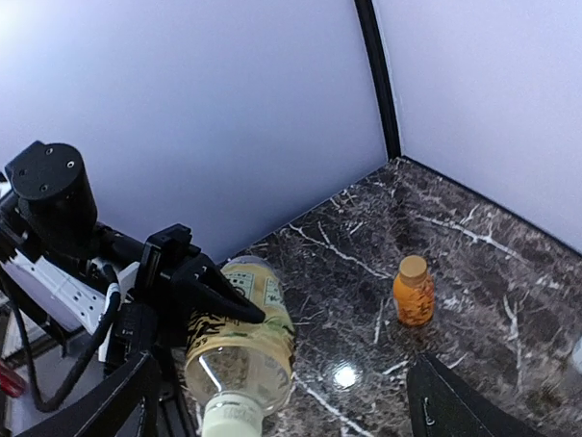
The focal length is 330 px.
As seen in the photo, from the squat orange juice bottle at x=414, y=285 the gripper is off to the left.
With respect to the fingertips, the cream-white cap at x=232, y=413 shows up on the left side of the frame.
toward the squat orange juice bottle at x=414, y=285, the camera-relative depth direction for the close-up bottle at x=239, y=370: farther
Carrying the squat orange juice bottle at x=414, y=285 to the close-up bottle at x=239, y=370 means a horizontal move to the left in the frame.
toward the squat orange juice bottle at x=414, y=285, the camera-relative depth direction for the cream-white cap at x=232, y=413: farther
